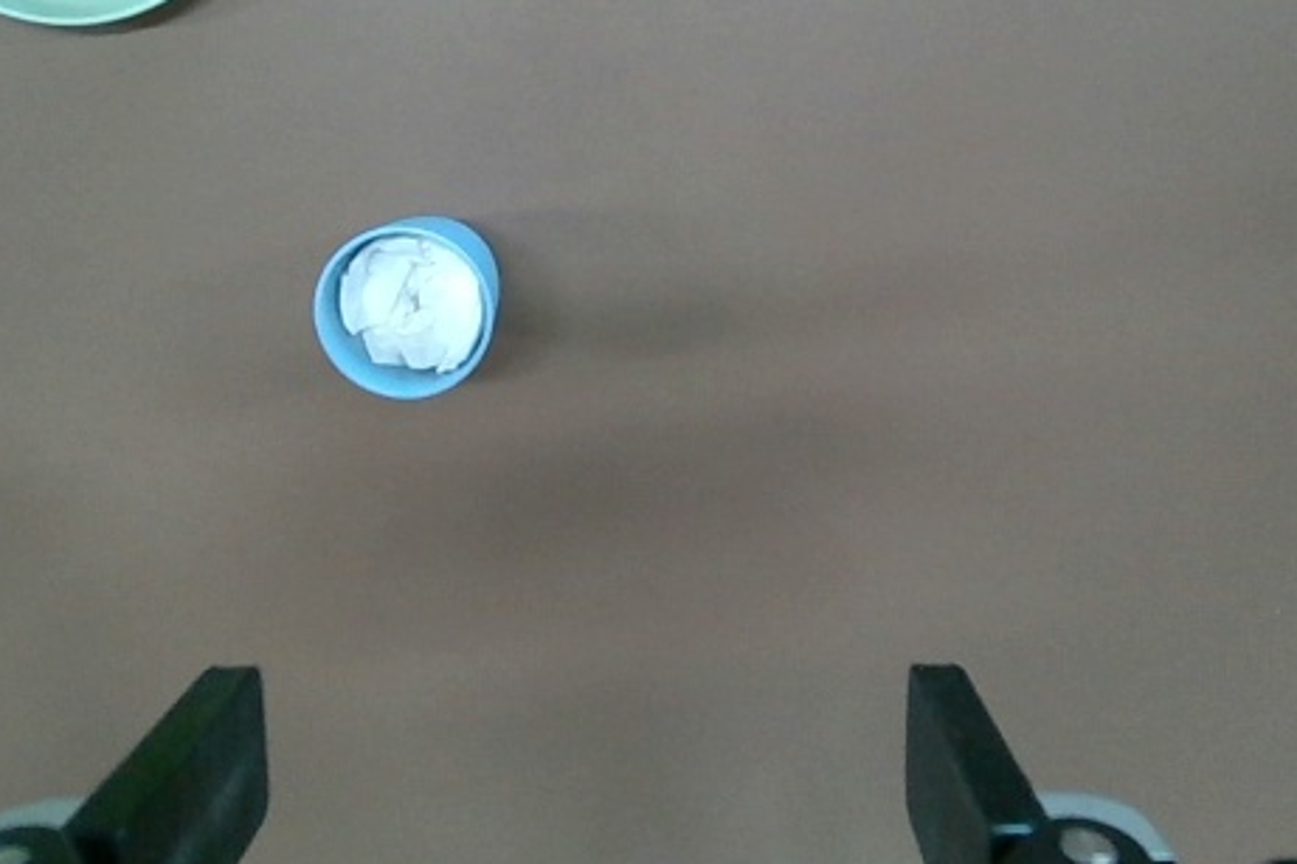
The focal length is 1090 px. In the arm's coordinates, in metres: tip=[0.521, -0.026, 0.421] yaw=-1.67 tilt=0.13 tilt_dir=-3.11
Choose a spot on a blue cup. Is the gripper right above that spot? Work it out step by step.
Blue cup: at (403, 384)
Spot straight below the gripper: (624, 217)
Offset right in the image ≈ -0.102 m
Offset up in the image ≈ -0.059 m
Image right, in the arm's axes = (cos(yaw), sin(yaw)) = (cos(-1.67), sin(-1.67)) = (-0.099, -0.995)
Image up, in the arm's axes = (-sin(yaw), cos(yaw)) = (0.995, -0.099)
Move = offset right * image right + offset up * image up = -0.102 * (-0.099, -0.995) + (-0.059) * (0.995, -0.099) = (-0.049, 0.107) m
Goal = tip + move = (0.521, -0.026) + (-0.049, 0.107) = (0.472, 0.081) m
Distance to move = sqrt((-0.049)^2 + 0.107^2) = 0.118 m
Lined up (within 0.02 m)? 0.118 >= 0.02, so no
